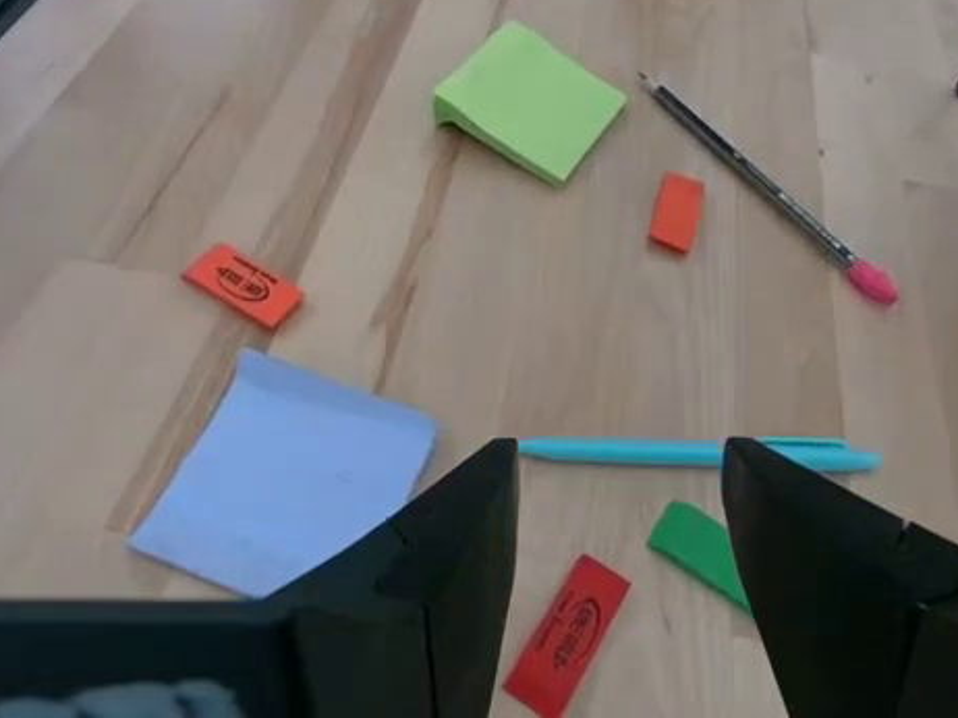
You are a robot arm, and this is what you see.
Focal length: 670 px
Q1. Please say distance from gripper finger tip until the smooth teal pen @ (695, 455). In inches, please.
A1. Approximately 6.2 inches.

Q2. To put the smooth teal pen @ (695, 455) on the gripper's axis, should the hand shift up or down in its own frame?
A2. Down.

